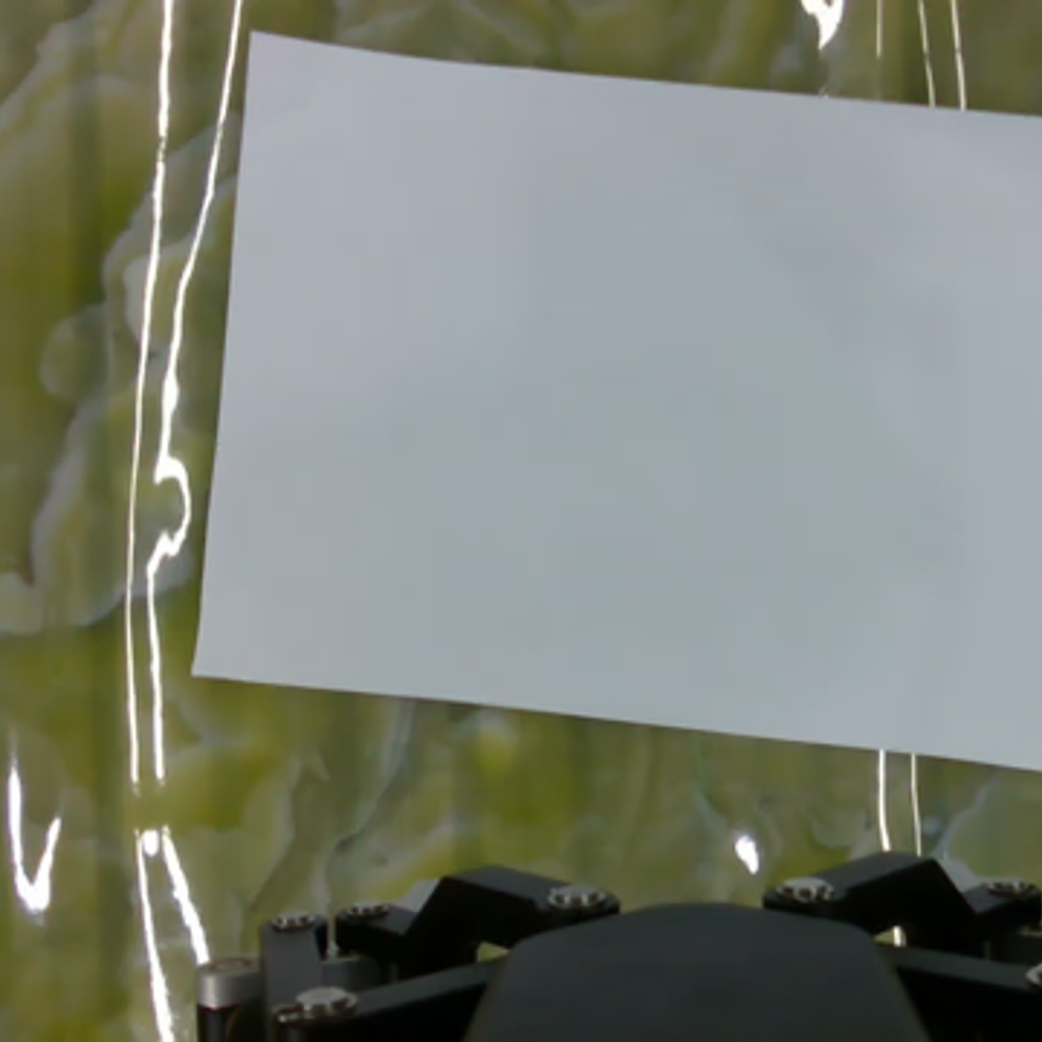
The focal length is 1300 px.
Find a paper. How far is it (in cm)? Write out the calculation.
Position in the image: (684, 342)
Opposite edges: (642, 723), (712, 90)
Span in pixels = sqrt((712 - 642)^2 + (723 - 90)^2) = 637 px
Actual span ≈ 21.3 cm
Distance = focal length * actual span / span in pixels = 1300 * 21.3 / 637 = 43.5 cm
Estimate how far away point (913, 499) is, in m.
0.44
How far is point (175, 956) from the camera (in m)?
0.44
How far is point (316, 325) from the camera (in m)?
0.44
